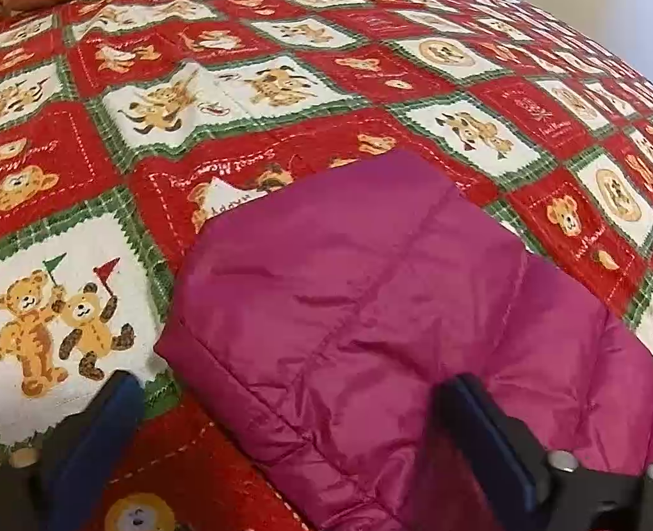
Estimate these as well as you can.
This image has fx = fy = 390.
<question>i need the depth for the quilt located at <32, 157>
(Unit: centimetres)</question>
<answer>14.1 cm</answer>
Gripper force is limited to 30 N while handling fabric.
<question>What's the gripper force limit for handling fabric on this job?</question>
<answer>The gripper force limit is 30 N.</answer>
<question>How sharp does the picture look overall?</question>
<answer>Slightly soft and blurry</answer>
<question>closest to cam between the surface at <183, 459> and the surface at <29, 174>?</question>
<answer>The surface at <183, 459></answer>
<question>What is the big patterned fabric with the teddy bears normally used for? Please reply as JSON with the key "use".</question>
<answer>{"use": "covering a bed or other surface"}</answer>
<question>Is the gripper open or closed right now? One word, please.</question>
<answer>Open</answer>
